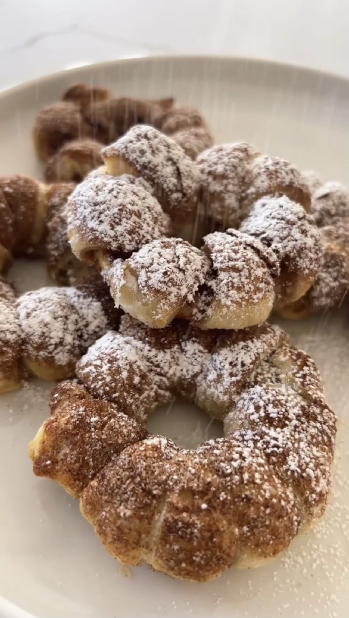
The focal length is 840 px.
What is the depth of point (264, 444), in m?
0.244
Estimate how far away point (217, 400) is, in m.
0.263
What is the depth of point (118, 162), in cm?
28.2
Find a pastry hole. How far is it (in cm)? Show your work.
Location: (184, 424)
Edge pixels: (147, 418), (223, 431)
Apparent span = sqrt((223 - 147)**2 + (431 - 418)**2) = 77 px
True span ~ 2.5 cm
Distance = focal length * true span / apparent span = 840 * 2.5 / 77 = 27.3 cm
